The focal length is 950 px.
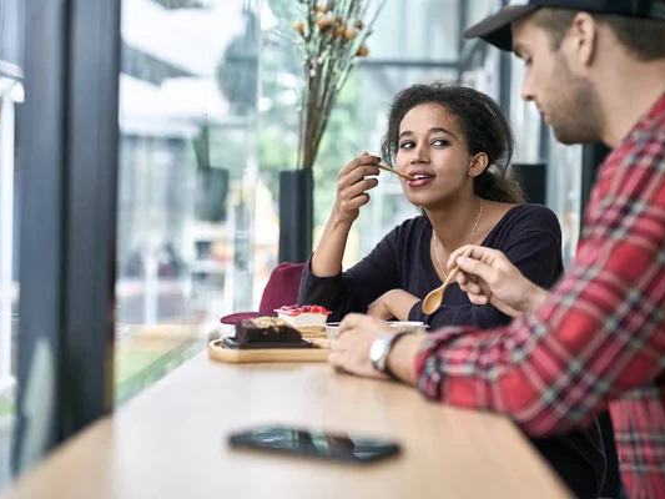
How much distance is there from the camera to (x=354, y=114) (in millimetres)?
6885

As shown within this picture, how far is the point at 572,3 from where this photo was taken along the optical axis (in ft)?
4.36

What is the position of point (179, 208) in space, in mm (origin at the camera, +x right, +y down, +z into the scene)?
(-427, -113, 2649)

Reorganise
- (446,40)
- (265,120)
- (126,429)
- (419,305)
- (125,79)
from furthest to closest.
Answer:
(446,40)
(265,120)
(419,305)
(125,79)
(126,429)

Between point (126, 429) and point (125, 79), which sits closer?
point (126, 429)

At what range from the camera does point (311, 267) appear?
2.53 meters

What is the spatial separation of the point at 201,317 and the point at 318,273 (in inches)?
25.9

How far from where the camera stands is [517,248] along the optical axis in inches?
90.0

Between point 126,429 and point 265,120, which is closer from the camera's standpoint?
point 126,429

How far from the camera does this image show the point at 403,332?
1442mm

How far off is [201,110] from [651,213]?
2.41 m

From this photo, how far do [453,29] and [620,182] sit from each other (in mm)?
6327

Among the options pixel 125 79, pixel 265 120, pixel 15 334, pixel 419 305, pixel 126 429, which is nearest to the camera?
pixel 126 429

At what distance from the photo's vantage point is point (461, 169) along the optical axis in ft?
8.48

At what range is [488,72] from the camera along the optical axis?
6.81 meters

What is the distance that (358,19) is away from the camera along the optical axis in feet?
11.7

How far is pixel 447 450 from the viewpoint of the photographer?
1.04 m

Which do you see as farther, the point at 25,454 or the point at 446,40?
the point at 446,40

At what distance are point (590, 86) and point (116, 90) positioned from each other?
0.66 m

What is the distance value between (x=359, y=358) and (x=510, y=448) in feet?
1.55

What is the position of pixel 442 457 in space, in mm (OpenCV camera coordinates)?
(118, 223, 1019)

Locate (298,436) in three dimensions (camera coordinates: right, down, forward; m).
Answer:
(-0.04, 0.21, 1.07)

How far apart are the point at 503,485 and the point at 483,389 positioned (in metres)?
0.31
